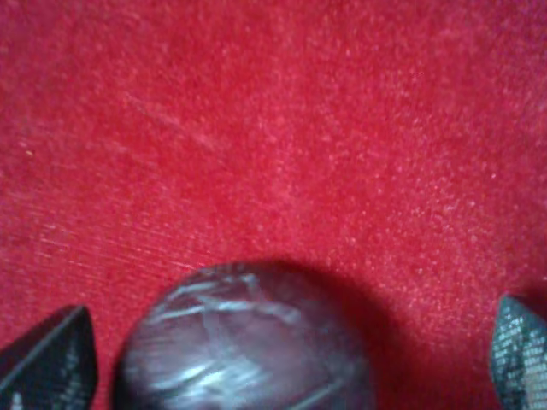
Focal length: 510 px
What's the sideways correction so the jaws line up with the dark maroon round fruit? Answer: Left: 0.01 m
